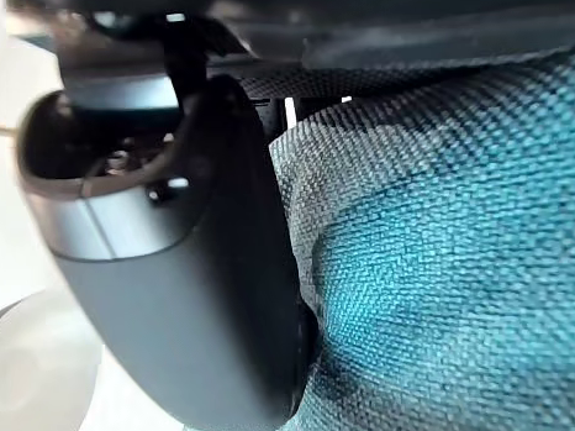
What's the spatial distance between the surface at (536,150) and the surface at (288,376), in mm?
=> 65 mm.
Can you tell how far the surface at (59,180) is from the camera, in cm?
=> 6.0 cm.
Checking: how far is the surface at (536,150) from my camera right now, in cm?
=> 5.5 cm.
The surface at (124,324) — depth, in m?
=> 0.070 m.
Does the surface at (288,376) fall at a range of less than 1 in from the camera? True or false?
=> False.
